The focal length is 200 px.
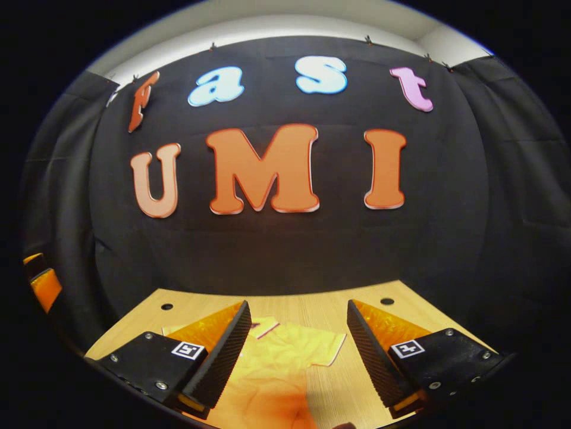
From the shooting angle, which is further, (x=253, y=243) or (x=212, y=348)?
(x=253, y=243)

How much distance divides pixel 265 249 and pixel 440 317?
65.3 centimetres

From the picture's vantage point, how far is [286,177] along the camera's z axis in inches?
23.00

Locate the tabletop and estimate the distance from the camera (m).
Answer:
(329, 310), 0.563 m

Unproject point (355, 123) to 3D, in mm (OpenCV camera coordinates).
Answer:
(235, -354, 552)

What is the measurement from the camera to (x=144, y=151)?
0.573 metres

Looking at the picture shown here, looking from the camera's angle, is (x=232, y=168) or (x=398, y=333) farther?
(x=232, y=168)

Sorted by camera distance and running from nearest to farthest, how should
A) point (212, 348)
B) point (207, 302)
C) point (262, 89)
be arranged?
point (212, 348) → point (262, 89) → point (207, 302)

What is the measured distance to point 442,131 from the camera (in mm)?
540

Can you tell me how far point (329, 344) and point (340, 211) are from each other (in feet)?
1.523

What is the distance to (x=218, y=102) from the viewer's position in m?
0.547

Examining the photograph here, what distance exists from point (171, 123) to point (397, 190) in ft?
2.930

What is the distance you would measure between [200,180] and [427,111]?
96.3cm

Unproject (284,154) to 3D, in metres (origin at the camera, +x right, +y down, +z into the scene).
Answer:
(-0.004, -0.214, 0.570)

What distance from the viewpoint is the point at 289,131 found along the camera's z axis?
0.555 meters

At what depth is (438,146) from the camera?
55.6 cm

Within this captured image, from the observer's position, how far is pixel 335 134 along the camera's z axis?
559 mm

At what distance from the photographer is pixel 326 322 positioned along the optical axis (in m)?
0.492
